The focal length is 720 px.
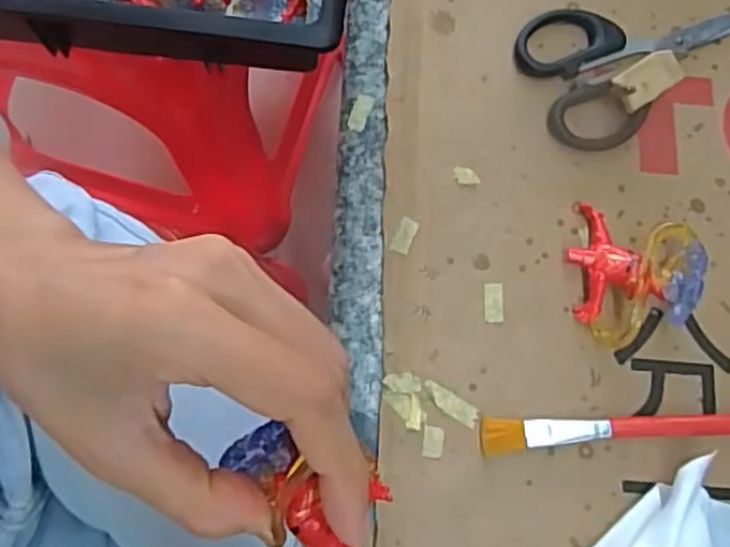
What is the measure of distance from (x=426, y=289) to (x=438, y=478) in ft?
0.24

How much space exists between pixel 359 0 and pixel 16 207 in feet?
0.60

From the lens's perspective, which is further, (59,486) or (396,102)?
(59,486)

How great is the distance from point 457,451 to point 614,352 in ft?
0.25

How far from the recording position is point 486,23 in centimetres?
32.6

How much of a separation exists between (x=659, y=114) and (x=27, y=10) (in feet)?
1.39

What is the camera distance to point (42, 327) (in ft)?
0.70

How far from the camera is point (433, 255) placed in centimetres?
31.1

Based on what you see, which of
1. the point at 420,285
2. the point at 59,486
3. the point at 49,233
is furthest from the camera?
the point at 59,486

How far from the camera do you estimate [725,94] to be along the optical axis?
0.33m

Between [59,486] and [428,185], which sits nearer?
[428,185]

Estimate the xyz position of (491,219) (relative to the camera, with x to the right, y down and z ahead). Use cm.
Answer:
(5.5, -2.5, 31.4)

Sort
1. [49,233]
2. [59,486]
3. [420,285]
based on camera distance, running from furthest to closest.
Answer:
[59,486]
[420,285]
[49,233]

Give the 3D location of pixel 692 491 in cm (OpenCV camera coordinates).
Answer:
(12.2, 7.8, 28.7)

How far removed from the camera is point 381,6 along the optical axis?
0.34 meters

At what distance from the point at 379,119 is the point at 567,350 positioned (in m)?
0.13

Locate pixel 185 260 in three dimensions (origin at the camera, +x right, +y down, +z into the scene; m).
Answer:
(-0.050, -0.005, 0.204)

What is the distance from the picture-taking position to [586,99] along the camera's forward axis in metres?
0.32

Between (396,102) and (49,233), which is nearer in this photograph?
(49,233)

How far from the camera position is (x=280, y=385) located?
0.632ft

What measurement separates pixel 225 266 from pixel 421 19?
0.18 m

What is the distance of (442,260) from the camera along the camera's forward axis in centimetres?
31.2

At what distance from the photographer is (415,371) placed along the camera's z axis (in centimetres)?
30.4
